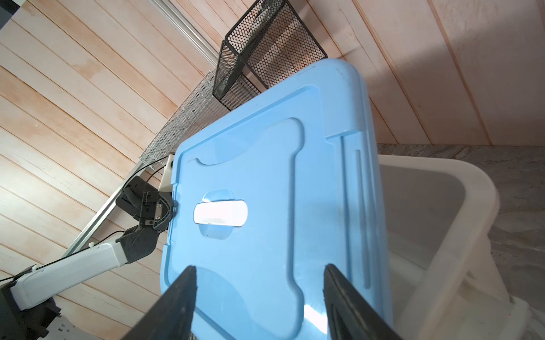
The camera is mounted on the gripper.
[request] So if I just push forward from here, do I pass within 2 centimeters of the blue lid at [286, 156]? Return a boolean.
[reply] false
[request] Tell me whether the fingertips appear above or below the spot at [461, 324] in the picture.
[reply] above
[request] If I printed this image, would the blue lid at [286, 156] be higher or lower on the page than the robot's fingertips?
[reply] higher
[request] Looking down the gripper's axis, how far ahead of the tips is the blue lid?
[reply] approximately 8.9 centimeters
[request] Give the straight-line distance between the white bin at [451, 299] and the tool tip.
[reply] approximately 11.8 centimeters
